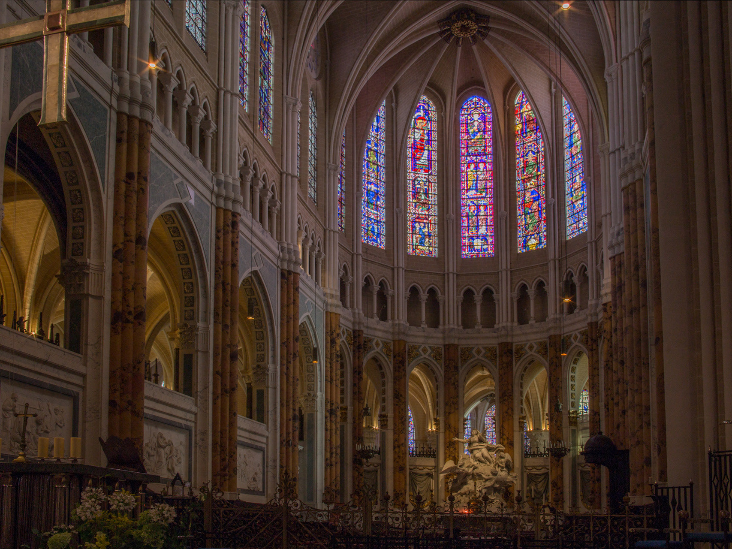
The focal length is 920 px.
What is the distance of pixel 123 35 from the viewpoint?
16.7 m

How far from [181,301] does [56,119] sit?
13619 millimetres

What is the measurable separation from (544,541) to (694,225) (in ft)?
16.8

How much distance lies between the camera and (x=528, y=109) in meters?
38.0

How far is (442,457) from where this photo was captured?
35565 mm

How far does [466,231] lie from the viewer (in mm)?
38583

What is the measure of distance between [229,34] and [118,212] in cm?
855

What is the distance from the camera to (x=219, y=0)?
22.5 metres

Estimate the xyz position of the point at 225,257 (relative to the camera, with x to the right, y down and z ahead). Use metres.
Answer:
(-3.29, -0.41, 21.57)

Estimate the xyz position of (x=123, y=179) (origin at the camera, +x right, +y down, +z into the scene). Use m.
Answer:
(-4.25, -1.66, 16.17)

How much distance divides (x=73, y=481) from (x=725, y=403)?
7.61 meters

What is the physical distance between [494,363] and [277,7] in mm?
16429

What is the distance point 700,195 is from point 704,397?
2587 mm

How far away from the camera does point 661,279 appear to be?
1316 cm

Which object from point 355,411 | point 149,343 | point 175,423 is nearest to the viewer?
point 175,423

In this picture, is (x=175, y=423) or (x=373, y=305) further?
(x=373, y=305)

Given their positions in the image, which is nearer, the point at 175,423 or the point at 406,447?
the point at 175,423

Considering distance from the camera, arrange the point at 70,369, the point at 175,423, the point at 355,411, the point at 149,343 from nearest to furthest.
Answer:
the point at 70,369 < the point at 175,423 < the point at 149,343 < the point at 355,411

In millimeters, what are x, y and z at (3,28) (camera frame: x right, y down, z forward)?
(-3213, -2181, 8198)

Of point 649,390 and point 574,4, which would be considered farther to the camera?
point 574,4

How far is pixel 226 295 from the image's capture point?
2133 centimetres

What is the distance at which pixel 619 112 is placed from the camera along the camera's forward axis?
2579 centimetres

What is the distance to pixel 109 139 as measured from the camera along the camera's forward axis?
52.4 feet
